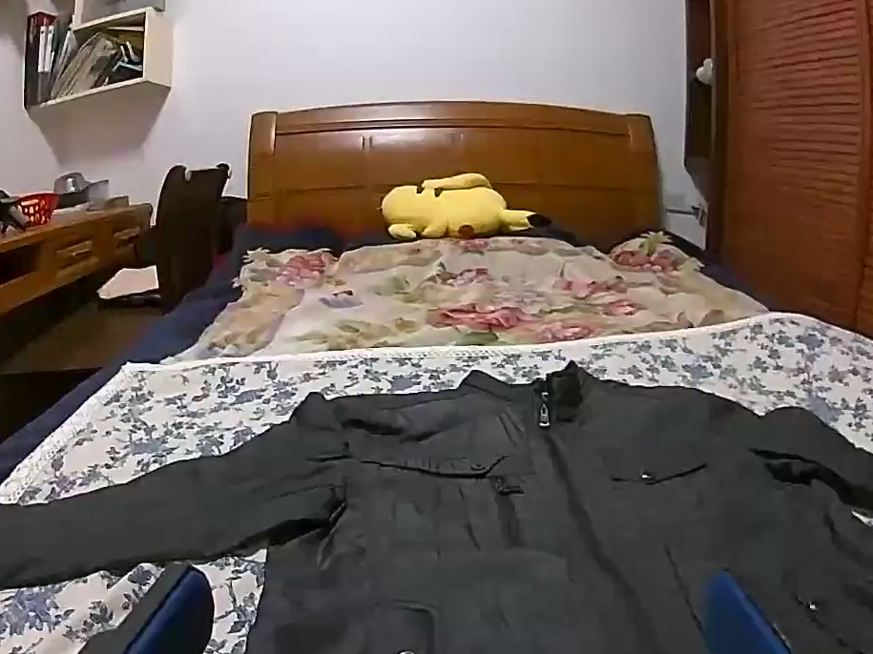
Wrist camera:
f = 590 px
> Suppose the yellow plush toy at (x=450, y=205) and the black jacket at (x=518, y=626) were aligned directly in front of the lens, one behind the other. Which would be hidden, the yellow plush toy at (x=450, y=205) or the black jacket at (x=518, y=626)?
the yellow plush toy
> If you moved straight from the lens to each object at the same pace, which trip, to the yellow plush toy at (x=450, y=205) or the black jacket at (x=518, y=626), would be slower?
the yellow plush toy
